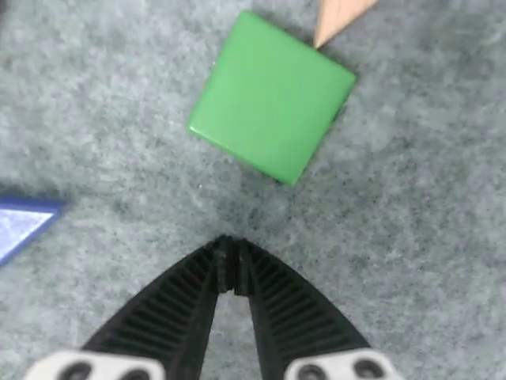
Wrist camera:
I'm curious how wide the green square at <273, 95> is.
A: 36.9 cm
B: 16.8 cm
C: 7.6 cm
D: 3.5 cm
D
